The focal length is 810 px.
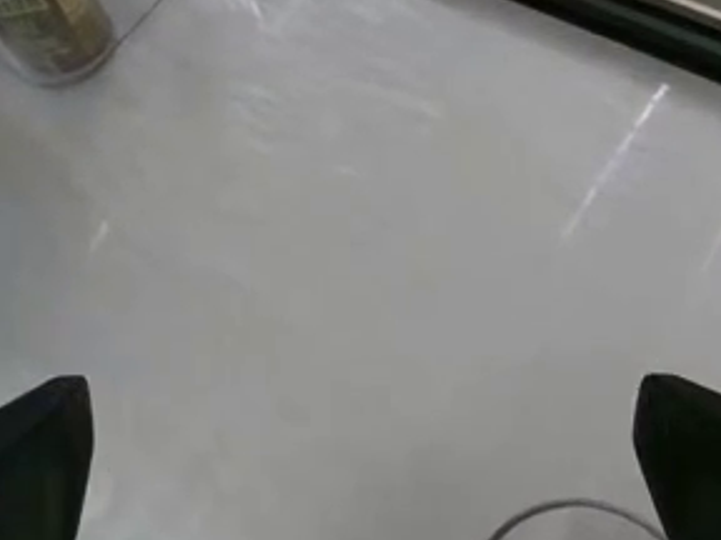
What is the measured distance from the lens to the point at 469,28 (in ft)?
1.379

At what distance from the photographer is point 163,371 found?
1.169 feet

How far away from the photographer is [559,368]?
0.344 m

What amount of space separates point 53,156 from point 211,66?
94mm

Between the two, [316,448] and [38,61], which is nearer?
[316,448]

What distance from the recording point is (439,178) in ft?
1.266

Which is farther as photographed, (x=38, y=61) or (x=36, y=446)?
(x=38, y=61)

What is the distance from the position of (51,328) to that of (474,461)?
20.0cm

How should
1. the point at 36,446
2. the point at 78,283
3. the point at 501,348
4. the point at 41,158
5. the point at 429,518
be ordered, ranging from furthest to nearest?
the point at 41,158, the point at 78,283, the point at 501,348, the point at 429,518, the point at 36,446

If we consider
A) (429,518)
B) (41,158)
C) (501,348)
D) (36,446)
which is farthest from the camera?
(41,158)

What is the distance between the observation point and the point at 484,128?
0.395m

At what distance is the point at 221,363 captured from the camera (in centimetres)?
35.6

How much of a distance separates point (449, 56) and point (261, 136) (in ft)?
0.338

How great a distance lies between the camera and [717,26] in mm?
394

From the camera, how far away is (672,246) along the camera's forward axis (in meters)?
0.363

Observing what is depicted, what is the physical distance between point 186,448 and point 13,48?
22.8cm

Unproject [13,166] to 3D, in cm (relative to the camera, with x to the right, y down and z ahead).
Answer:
(-18.0, -5.4, 40.9)

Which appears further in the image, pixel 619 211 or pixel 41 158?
pixel 41 158

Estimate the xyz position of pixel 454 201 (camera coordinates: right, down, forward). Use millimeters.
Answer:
(43, -32, 380)

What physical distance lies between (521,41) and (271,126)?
0.435 feet

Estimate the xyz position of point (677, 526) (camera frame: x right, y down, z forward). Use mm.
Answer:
(38, 31, 100)

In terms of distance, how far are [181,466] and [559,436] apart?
0.515 ft

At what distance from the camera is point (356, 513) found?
0.325 m
